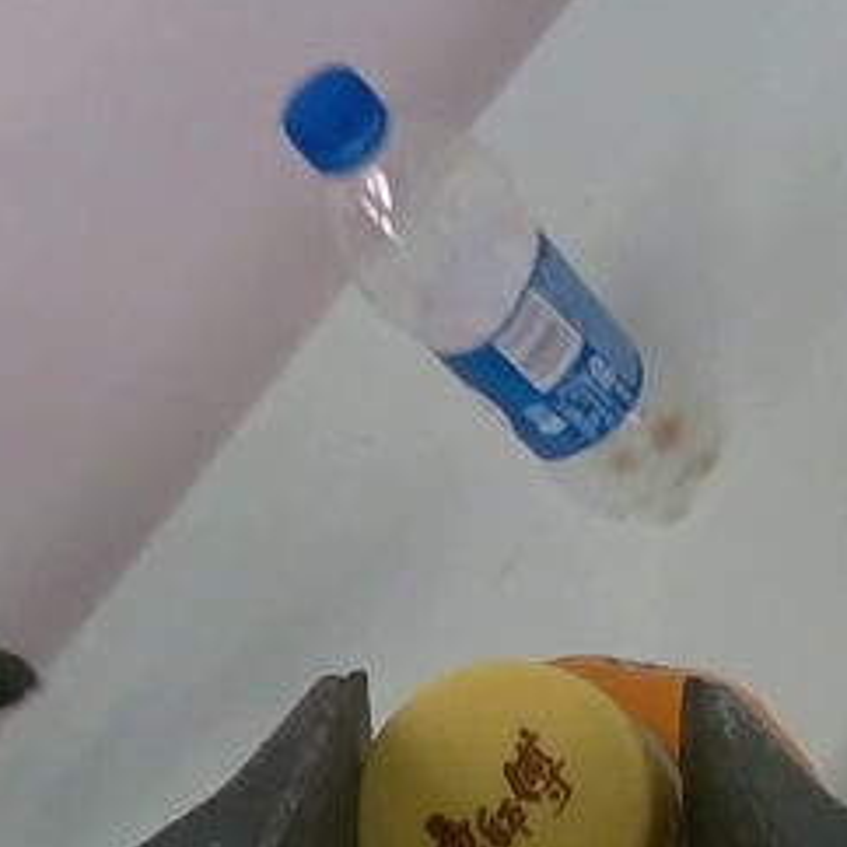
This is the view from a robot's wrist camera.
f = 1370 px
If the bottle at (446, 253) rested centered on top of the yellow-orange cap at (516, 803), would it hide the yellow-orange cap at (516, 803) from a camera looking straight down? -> yes
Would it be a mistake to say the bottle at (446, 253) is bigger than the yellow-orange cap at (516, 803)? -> no
